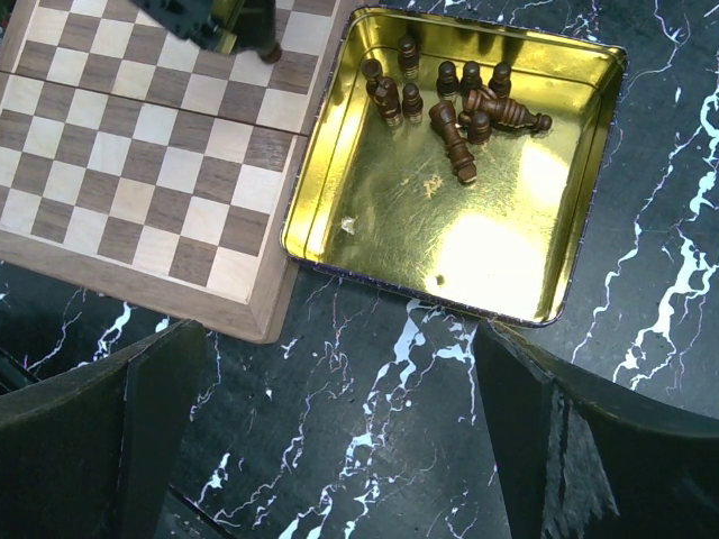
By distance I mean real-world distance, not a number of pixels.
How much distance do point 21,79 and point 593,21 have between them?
433 millimetres

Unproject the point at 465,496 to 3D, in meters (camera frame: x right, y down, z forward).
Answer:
(0.068, 0.147, 0.311)

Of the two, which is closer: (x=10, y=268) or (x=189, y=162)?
(x=189, y=162)

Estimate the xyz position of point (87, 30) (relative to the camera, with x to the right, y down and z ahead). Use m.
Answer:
(-0.213, -0.187, 0.380)

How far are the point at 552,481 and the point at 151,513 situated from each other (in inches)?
3.52

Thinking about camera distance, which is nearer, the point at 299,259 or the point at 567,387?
the point at 567,387

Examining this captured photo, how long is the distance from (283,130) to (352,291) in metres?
0.121

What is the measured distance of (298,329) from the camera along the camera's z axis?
34.5 cm

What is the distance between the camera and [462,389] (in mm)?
319

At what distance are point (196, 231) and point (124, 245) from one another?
0.188ft

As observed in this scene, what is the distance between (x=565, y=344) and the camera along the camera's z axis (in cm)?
31.1

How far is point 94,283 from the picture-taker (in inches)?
13.88

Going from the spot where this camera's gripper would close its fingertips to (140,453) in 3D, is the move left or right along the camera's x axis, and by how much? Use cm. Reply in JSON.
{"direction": "left", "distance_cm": 4.1}

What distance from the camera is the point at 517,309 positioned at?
0.314m

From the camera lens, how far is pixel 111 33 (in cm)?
37.5

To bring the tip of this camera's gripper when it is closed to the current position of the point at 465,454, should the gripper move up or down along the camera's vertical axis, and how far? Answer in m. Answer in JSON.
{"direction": "down", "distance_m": 0.101}

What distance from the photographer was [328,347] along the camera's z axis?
1.114 ft

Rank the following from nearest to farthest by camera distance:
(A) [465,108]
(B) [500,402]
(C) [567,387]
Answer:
(C) [567,387], (B) [500,402], (A) [465,108]

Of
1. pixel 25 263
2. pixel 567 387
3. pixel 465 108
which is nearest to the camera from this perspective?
pixel 567 387

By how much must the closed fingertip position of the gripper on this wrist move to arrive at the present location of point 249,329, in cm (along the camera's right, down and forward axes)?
(-6.6, 2.1, 17.7)

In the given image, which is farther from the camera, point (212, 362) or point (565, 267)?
point (212, 362)

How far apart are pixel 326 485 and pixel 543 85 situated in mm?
307

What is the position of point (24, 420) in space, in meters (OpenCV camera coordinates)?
(-0.052, 0.023, 0.075)

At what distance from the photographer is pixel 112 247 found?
35.3 centimetres

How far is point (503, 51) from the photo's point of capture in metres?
0.311

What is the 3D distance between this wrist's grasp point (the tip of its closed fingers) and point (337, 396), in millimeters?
197

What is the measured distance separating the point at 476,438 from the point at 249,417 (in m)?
0.157
